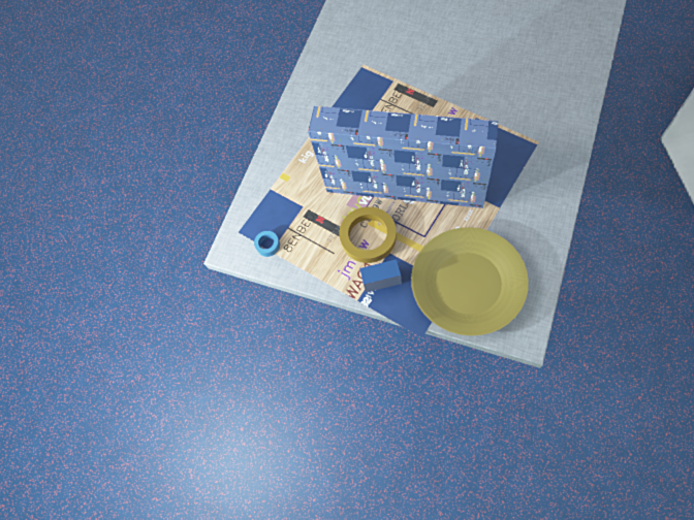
Point (31, 84) sits 2.418 meters from the camera.
The block at (380, 275) appears at a camera distance of 1.052 meters.
Seen from the camera, of point (351, 327) and the box at (404, 155) the further one is point (351, 327).
Of point (44, 97) and the plate at (469, 281), the more remote from the camera is point (44, 97).
Point (475, 147) appears at a camera distance of 0.940 meters.
From the viewpoint of this photo, point (482, 303) is 1.054 meters away.
As the crow flies, the box at (404, 155) to the block at (380, 275) is 0.222 meters.
The estimated depth of point (360, 250) from the camera is 1.102 meters.
